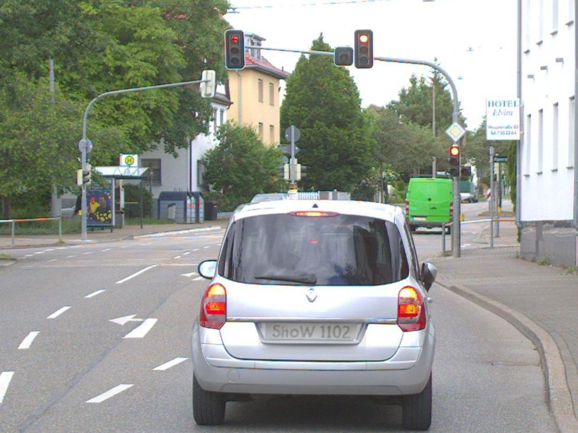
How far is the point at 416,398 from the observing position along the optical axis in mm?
13169

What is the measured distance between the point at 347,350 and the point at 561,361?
6.82 metres

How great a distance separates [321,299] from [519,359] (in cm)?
770

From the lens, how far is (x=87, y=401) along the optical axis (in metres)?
15.9

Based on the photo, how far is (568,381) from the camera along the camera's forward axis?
1698 cm

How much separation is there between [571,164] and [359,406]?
30.6m

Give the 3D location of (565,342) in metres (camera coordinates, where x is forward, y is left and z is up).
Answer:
(21.79, -2.98, -1.35)

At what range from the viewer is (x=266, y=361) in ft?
43.1

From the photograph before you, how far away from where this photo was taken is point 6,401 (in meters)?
16.0

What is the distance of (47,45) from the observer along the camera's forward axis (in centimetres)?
5550

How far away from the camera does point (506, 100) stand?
48815 millimetres

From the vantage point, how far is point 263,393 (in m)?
13.2

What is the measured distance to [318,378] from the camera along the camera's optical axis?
13.1 m

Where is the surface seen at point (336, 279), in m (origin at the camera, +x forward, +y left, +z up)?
(13.16, -0.31, -0.41)

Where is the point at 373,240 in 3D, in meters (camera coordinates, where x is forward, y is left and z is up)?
(13.31, -0.56, -0.16)

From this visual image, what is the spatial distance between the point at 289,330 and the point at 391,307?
2.21ft
